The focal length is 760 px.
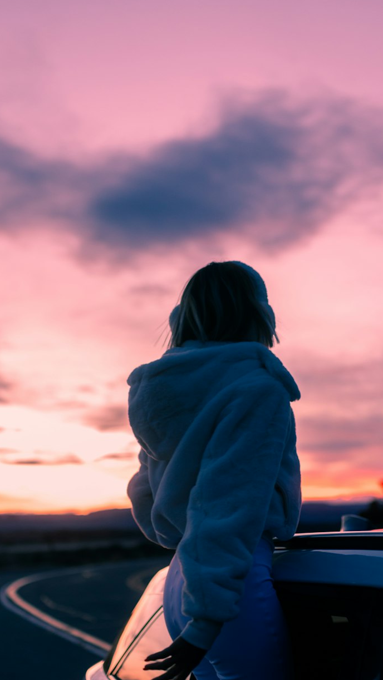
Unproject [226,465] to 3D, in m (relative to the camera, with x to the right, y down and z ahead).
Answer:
(0.09, 0.32, 1.93)

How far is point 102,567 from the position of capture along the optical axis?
1086 inches

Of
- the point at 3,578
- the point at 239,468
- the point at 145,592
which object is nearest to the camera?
the point at 239,468

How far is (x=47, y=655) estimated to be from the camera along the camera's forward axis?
9.22 m

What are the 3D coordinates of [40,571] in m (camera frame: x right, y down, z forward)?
(-4.99, 7.67, 25.22)

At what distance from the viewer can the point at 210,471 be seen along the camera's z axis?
1.94m

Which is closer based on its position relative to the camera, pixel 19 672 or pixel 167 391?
pixel 167 391

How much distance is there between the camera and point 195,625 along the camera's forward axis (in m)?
1.82

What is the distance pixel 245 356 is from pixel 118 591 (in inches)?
639

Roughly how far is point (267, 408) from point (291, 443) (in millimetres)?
205

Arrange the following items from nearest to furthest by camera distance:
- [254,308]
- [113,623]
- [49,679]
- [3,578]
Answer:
[254,308] < [49,679] < [113,623] < [3,578]

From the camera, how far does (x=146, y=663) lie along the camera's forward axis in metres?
2.01

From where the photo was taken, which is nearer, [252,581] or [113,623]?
[252,581]

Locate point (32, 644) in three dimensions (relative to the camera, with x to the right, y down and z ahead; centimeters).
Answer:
(-208, 400, 996)

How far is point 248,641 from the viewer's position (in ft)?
6.27

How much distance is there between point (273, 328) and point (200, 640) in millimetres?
962

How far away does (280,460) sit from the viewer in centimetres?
199

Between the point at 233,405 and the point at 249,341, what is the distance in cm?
36

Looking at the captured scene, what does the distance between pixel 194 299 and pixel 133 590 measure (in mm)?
16275

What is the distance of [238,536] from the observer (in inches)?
73.1

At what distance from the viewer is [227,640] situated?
6.24 ft

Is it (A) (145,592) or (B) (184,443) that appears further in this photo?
(A) (145,592)

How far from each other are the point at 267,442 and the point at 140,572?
2338 cm
